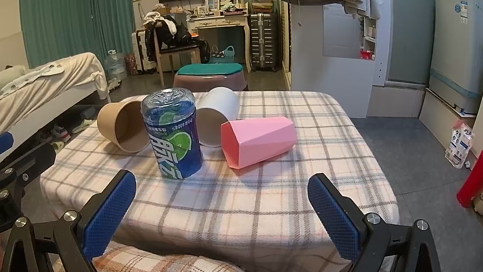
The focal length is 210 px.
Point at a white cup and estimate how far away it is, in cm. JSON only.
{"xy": [218, 107], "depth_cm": 30.9}
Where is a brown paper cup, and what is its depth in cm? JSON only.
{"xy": [132, 128], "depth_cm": 36.7}
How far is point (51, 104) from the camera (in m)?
1.142
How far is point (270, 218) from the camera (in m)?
0.199
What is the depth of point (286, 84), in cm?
188.4
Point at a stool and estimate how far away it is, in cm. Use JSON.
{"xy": [197, 77], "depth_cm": 87.4}
